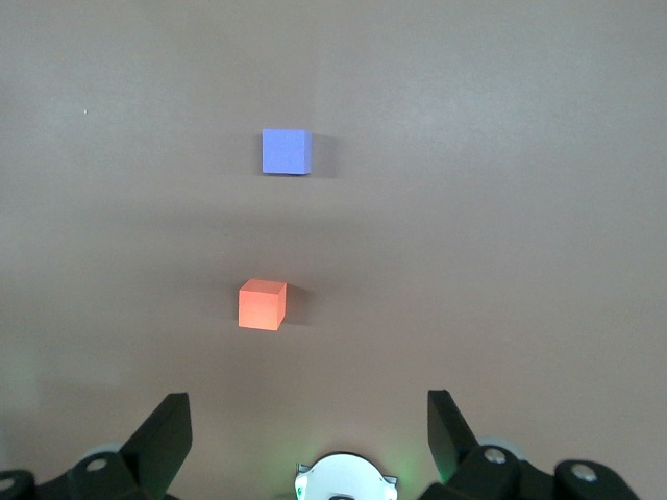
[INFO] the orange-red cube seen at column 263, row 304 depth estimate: 61.9 cm.
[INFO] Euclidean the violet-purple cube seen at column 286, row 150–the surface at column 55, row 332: 57.0 cm.
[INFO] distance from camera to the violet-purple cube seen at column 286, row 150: 56.4 cm.
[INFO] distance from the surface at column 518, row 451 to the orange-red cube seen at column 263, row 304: 51.0 cm.
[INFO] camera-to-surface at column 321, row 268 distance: 66.0 cm.
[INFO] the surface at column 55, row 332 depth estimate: 74.6 cm.
